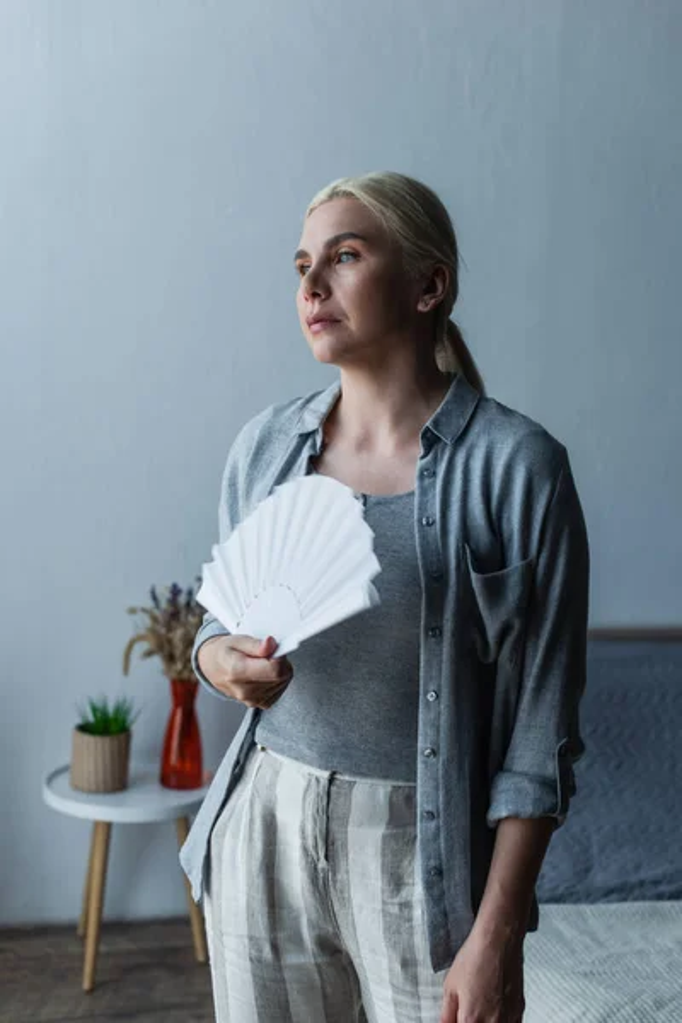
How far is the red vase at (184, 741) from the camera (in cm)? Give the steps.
Endpoints: (181, 679), (181, 790)
Physical size ≈ 24.3 cm
Size in pixels = 790 − 679 = 111 px
Focal length ≈ 1130 px
Distance = focal length × physical size / size in pixels = 1130 × 24.3 / 111 = 247.4 cm
